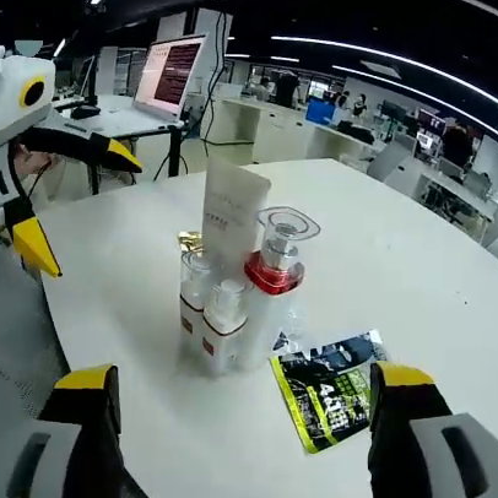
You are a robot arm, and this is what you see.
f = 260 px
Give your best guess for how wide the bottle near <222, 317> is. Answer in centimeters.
Around 3.1 centimetres

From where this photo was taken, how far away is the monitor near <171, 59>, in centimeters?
Around 54.2 centimetres

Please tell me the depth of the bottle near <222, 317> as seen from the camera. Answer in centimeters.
Around 18.5 centimetres

